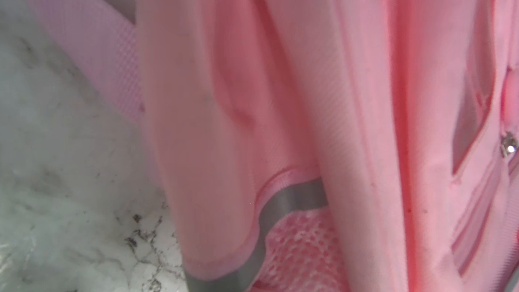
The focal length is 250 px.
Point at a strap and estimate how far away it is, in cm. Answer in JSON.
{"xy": [96, 35], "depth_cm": 8.7}
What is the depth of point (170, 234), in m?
0.113
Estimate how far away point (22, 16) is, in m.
0.079
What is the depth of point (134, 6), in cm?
9.3
